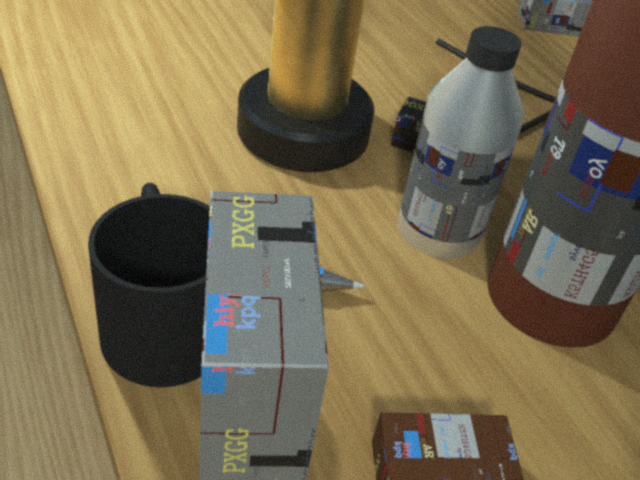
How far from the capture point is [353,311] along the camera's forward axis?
0.490 meters

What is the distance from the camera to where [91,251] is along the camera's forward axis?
0.393m

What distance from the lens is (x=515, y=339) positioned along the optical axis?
0.488m

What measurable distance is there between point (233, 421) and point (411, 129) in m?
0.390

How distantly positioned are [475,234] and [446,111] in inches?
3.89

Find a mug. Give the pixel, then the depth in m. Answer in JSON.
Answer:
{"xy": [156, 256], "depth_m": 0.460}

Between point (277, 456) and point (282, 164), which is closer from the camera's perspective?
point (277, 456)

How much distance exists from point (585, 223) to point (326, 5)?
0.222 m

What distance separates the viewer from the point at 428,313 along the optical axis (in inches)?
19.52

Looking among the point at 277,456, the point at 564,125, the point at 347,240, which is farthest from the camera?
the point at 347,240

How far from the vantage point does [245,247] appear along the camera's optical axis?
10.90 inches

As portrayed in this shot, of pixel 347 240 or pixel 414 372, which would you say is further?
pixel 347 240

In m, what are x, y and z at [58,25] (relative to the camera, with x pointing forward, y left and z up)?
(0.700, 0.236, 0.193)

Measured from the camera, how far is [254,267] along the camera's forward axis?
270mm

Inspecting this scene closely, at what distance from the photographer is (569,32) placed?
0.802 metres

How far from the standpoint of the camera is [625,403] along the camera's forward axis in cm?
46.2

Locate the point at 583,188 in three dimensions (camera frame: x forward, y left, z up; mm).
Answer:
(414, -141, 27)

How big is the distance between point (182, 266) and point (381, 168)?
0.201 m
